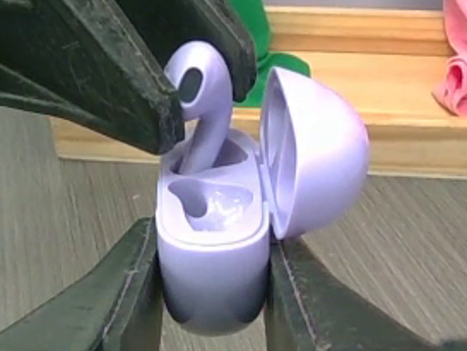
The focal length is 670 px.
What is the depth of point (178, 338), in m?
0.422
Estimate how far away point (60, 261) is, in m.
0.483
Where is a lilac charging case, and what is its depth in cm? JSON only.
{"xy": [288, 185], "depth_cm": 11.5}
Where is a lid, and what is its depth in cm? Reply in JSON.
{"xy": [313, 139], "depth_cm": 11.4}
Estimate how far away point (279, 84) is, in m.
0.127
